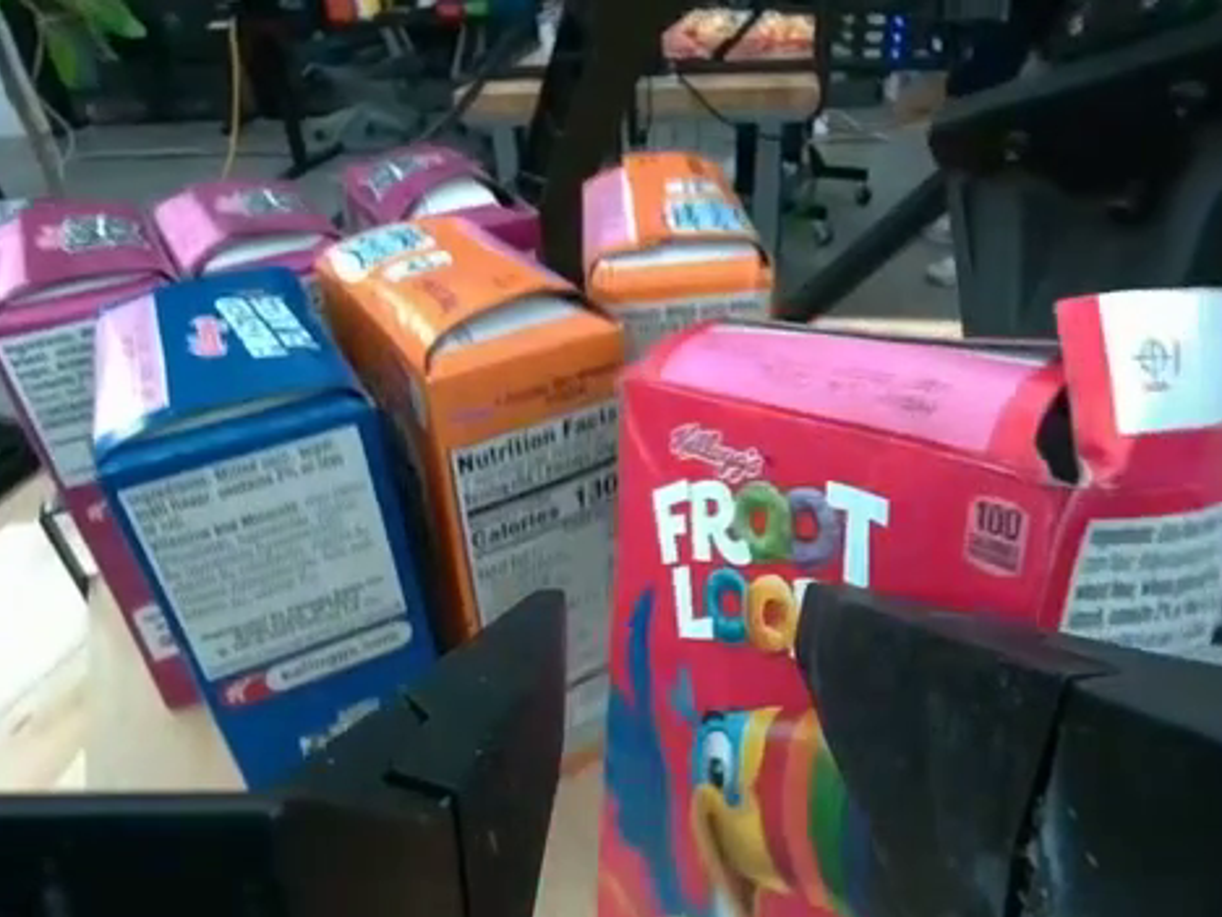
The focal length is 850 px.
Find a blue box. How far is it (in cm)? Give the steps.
Pixel: (241, 445)
Edges: (144, 570), (387, 449)
Size in pixels = √((387 − 144)² + (570 − 449)²) = 271 px
Actual size ≈ 4.4 cm
Depth = focal length × actual size / size in pixels = 850 × 4.4 / 271 = 13.8 cm
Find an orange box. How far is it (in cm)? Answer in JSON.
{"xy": [677, 262], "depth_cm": 17.4}
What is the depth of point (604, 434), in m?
0.168
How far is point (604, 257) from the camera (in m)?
0.177
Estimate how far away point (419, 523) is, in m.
0.178
